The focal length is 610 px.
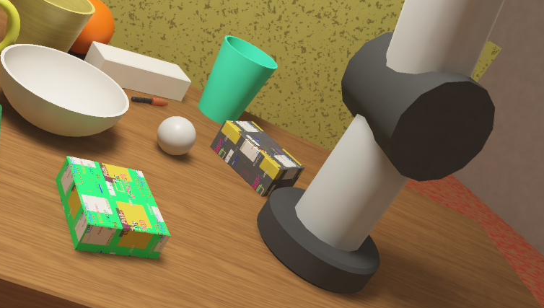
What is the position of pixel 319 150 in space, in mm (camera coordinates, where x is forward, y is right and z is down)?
(951, 75, -6)

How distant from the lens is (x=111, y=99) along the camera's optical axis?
63.3cm

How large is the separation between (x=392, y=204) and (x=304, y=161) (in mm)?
157

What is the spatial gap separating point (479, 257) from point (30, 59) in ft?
2.257

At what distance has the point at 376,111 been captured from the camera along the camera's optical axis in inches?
21.72

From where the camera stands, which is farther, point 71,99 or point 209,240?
point 71,99

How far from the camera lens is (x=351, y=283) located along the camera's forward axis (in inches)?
23.64

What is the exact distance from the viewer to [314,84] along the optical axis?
1.227 m

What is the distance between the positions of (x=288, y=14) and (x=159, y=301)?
800 mm

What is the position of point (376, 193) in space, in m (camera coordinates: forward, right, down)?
(0.583, 0.101, 0.038)

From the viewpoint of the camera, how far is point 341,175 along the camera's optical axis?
0.588 m

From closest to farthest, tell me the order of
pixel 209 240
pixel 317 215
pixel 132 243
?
pixel 132 243
pixel 209 240
pixel 317 215

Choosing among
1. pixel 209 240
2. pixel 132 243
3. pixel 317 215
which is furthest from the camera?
pixel 317 215

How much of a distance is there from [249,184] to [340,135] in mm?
609

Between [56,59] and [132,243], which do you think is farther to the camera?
[56,59]

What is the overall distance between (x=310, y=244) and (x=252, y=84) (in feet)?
0.930

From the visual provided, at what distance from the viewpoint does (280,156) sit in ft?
2.374

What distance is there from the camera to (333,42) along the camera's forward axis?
1.190m

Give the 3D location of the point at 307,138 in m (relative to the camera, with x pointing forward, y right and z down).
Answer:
(1.283, 0.076, -0.034)

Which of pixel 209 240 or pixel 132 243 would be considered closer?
pixel 132 243

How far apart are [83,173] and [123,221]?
6.0cm

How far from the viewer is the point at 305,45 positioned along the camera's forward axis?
118.6cm

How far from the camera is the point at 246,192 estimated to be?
0.689m
